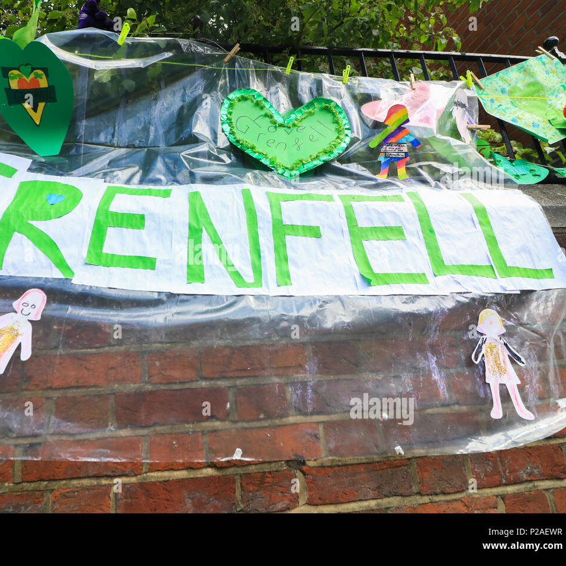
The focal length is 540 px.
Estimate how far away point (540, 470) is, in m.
1.115
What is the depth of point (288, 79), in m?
1.378
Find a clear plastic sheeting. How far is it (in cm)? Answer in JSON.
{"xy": [186, 134], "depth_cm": 129.0}
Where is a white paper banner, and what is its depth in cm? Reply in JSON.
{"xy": [231, 235], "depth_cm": 112.5}
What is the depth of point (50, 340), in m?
1.033
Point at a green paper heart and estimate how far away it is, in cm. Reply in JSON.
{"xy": [285, 132], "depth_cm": 130.3}
